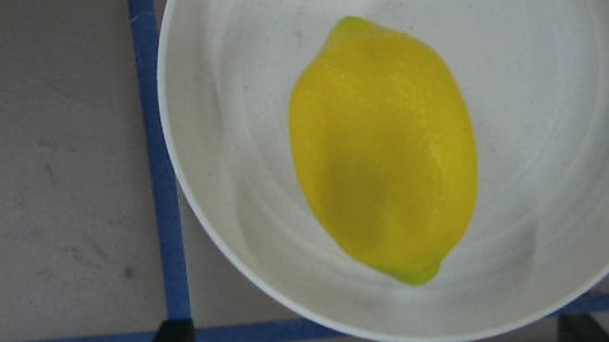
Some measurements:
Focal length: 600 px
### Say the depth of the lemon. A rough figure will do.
183mm

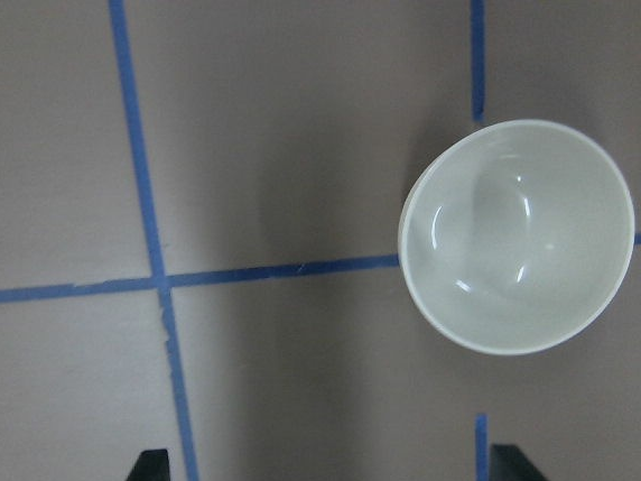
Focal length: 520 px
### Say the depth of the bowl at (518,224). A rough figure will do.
381mm

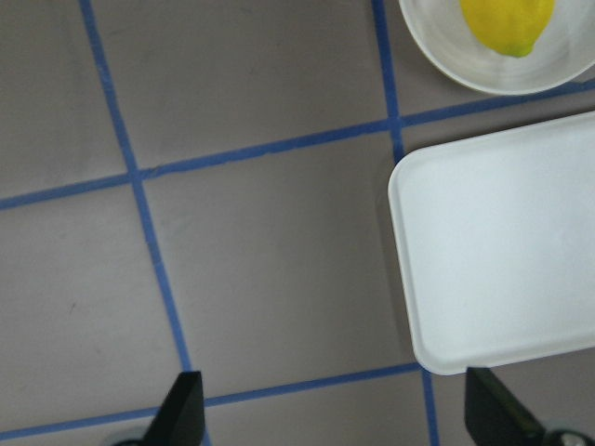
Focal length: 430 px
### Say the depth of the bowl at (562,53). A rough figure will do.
355mm

